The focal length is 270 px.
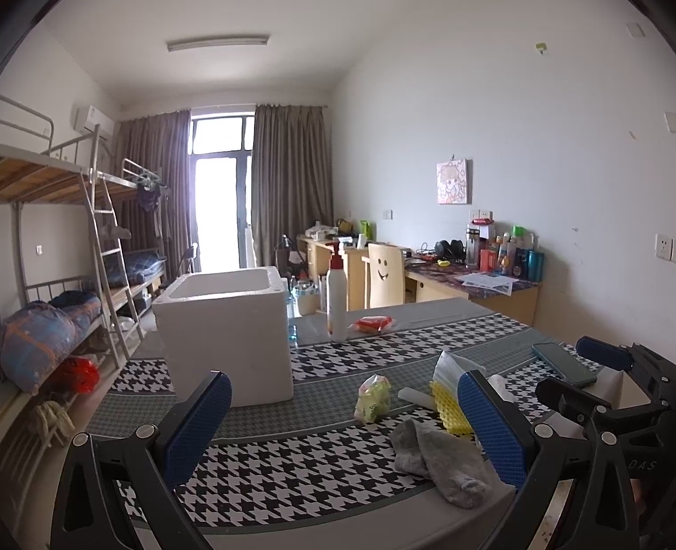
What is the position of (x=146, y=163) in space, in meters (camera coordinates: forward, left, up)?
(2.931, 2.715, 1.625)

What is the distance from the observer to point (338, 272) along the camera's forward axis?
521 millimetres

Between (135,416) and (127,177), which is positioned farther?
(127,177)

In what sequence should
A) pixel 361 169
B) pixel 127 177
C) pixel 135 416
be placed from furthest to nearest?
pixel 361 169 > pixel 127 177 > pixel 135 416

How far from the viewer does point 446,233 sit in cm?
177.3

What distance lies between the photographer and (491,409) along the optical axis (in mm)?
74

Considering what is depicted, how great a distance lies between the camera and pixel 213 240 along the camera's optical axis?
3659 millimetres

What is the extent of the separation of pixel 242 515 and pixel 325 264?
274.9 centimetres

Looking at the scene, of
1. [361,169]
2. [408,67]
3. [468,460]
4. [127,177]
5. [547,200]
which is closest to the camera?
[468,460]

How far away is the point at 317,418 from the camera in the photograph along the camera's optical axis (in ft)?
1.029

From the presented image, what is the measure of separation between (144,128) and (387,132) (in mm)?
3406

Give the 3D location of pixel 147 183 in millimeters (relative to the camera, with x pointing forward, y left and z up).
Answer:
(2341, 2086, 1032)

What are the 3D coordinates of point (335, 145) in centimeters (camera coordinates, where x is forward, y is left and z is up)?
(363.7, 3.9, 186.6)

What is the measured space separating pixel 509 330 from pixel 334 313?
0.426m

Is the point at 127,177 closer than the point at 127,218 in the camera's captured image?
Yes

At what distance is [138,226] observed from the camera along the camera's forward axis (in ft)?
10.012

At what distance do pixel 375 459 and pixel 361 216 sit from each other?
2.977m

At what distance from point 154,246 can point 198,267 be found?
0.749 m

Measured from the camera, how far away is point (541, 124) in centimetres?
91.9

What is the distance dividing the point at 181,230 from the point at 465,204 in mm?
3417

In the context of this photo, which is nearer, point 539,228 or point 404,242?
point 539,228

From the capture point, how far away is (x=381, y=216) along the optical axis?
2630mm

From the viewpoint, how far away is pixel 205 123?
3.288 meters
